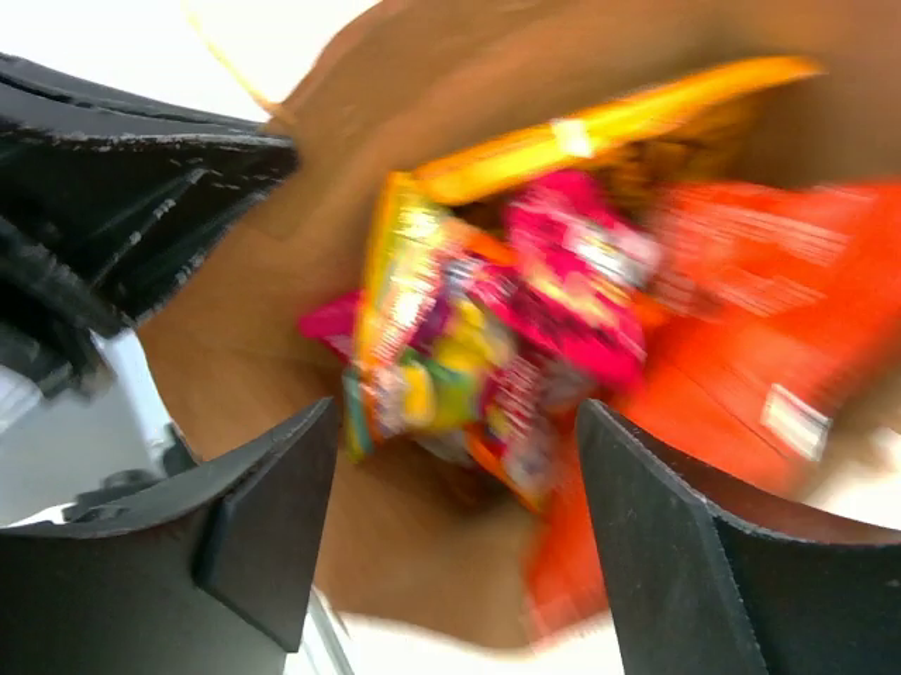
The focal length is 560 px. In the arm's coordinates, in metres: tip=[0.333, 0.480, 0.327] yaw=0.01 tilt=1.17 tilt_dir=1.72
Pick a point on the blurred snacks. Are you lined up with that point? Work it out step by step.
Blurred snacks: at (523, 324)
Going straight down, the gripper lands at: (534, 448)
Gap right in the picture ≈ 0.000 m
Gap up in the picture ≈ 0.053 m
Picture right, in the arm's axes = (cos(yaw), sin(yaw)) = (cos(0.01), sin(0.01)) = (1.000, 0.010)
Picture up, in the arm's axes = (-sin(yaw), cos(yaw)) = (-0.010, 1.000)
Move = gap right × picture right + gap up × picture up = 0.000 × (1.000, 0.010) + 0.053 × (-0.010, 1.000) = (-0.001, 0.053) m
Goal = tip + move = (0.333, 0.480) + (-0.001, 0.053) = (0.332, 0.533) m
Length of the move = √((-0.001)² + 0.053²) = 0.053 m
Lined up (within 0.02 m)? 0.053 ≥ 0.02, so no
